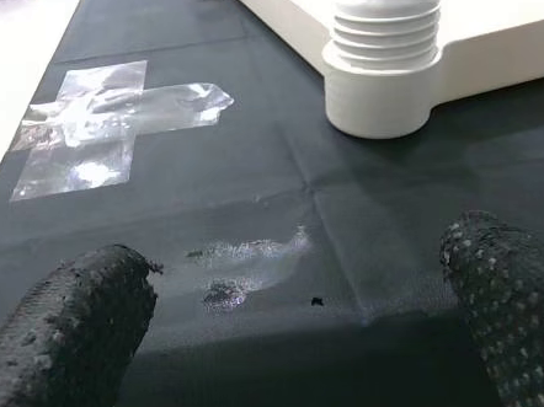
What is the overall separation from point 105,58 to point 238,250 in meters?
0.221

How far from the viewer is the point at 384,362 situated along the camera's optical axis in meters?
0.145

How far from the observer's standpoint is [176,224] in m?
0.196

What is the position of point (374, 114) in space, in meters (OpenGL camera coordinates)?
(0.044, 0.038, -0.218)

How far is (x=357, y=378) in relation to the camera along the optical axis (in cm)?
14.6

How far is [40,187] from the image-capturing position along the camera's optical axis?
0.225 meters

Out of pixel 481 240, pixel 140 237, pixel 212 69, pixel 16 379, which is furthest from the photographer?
pixel 212 69

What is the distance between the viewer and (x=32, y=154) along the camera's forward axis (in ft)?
0.817

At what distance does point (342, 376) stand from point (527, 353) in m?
0.081

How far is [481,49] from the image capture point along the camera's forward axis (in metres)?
0.229

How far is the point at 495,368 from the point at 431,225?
0.341 feet

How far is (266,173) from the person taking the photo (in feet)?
0.713

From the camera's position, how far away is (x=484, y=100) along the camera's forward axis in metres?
0.245

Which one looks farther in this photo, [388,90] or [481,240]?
[388,90]

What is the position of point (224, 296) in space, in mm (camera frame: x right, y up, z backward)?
(-15, -31, -164)

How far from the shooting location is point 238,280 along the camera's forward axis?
16.9 centimetres

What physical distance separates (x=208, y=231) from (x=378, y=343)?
0.077m

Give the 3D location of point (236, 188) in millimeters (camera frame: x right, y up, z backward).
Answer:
(-15, 6, -211)

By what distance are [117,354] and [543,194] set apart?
0.169m

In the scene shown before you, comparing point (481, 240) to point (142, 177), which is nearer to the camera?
point (481, 240)

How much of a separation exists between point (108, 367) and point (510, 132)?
205mm

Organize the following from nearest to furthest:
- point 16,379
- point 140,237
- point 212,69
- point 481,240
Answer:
point 16,379 → point 481,240 → point 140,237 → point 212,69

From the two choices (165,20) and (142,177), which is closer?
(142,177)
